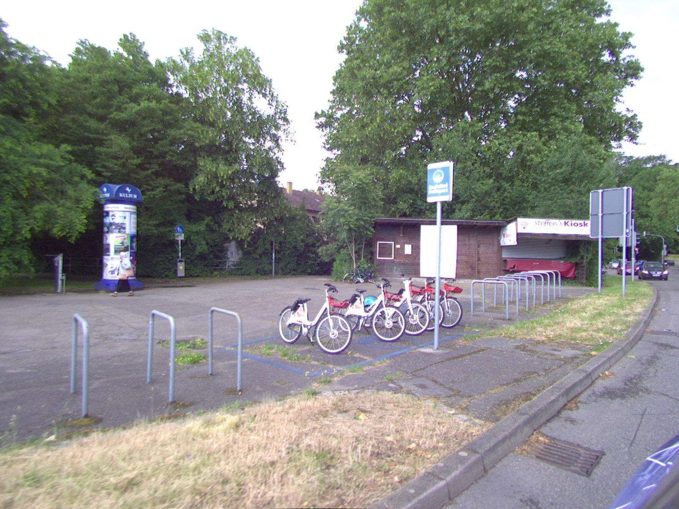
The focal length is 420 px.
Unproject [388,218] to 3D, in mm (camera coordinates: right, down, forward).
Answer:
(2180, -1563, 18878)

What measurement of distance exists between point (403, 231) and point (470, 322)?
10.1 meters

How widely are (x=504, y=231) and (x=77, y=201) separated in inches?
717

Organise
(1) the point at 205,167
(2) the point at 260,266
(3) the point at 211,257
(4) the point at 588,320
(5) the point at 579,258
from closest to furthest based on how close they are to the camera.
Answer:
(4) the point at 588,320, (5) the point at 579,258, (1) the point at 205,167, (3) the point at 211,257, (2) the point at 260,266

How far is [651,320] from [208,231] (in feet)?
66.2

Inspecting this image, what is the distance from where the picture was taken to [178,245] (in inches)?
879

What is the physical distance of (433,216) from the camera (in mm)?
18954

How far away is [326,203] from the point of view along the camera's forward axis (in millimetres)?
18541

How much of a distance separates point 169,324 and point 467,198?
16.2m

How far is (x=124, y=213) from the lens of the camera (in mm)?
16259

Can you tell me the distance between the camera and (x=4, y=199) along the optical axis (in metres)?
13.7

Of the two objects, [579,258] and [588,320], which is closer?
[588,320]

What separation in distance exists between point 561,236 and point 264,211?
611 inches

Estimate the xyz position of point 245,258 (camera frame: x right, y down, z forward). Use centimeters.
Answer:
(-584, 27, 2571)

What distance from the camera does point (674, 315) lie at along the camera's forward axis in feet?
35.0

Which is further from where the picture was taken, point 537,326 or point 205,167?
point 205,167

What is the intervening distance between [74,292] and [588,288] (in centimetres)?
2034

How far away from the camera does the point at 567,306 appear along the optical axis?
1168 cm

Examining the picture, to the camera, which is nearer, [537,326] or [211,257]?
[537,326]

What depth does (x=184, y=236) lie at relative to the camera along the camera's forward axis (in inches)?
835

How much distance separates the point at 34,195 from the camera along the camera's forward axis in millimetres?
15170

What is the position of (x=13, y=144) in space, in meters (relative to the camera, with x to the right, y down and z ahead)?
(-12.54, -4.08, 15.63)

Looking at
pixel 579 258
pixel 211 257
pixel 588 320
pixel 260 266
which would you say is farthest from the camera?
pixel 260 266
